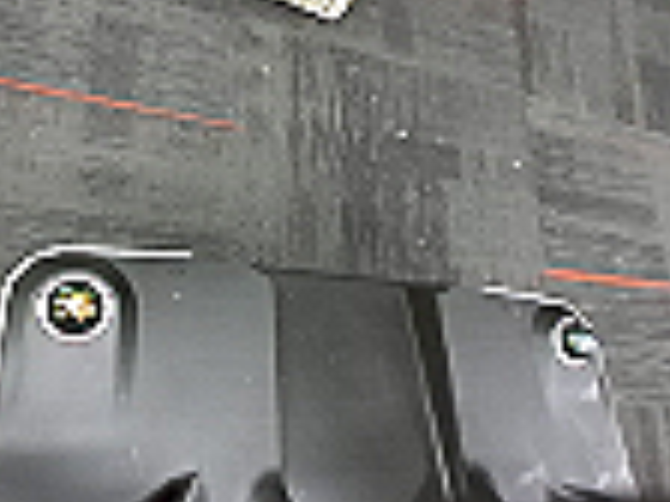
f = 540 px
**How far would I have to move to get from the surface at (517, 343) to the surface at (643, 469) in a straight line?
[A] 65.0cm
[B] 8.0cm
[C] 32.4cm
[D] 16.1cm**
[A]

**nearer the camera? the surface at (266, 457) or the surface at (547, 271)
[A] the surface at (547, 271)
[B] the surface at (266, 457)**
[B]

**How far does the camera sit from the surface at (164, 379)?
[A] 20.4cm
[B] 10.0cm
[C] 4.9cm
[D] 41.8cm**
[D]

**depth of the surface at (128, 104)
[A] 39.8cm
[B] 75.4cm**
[B]

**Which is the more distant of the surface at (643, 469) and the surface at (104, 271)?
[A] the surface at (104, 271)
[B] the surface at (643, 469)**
[B]

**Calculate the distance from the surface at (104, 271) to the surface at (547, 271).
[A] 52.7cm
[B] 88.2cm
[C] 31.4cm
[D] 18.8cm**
[B]

